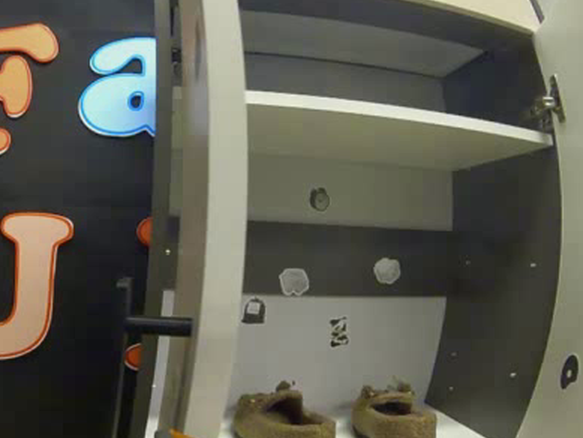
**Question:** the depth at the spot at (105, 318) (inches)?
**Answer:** Roughly 31.8 in.

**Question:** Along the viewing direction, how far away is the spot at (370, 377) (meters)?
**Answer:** Roughly 0.798 m.

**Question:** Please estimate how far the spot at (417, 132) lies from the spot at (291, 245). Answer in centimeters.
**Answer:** Roughly 29.3 cm.

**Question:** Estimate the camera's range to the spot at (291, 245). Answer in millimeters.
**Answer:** Roughly 748 mm.

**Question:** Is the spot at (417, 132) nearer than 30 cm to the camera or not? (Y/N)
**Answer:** N.

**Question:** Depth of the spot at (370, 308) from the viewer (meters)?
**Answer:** Roughly 0.800 m.

